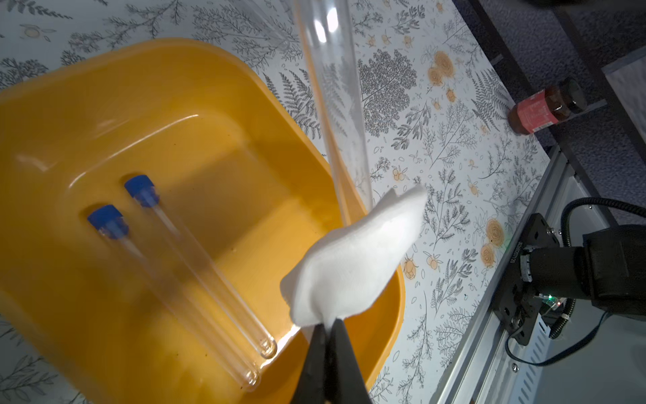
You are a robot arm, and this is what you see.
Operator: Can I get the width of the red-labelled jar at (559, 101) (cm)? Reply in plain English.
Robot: From the image, the width of the red-labelled jar at (559, 101) is estimated at 5.5 centimetres.
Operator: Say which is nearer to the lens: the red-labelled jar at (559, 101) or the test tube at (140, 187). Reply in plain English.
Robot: Checking the red-labelled jar at (559, 101) against the test tube at (140, 187), the one with less depth is the test tube.
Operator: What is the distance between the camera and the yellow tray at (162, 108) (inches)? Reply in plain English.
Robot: From where the picture was taken, the yellow tray at (162, 108) is about 6.9 inches away.
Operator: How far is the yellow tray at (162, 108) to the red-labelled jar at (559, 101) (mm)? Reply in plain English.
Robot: Between the yellow tray at (162, 108) and the red-labelled jar at (559, 101), the distance is 532 millimetres.
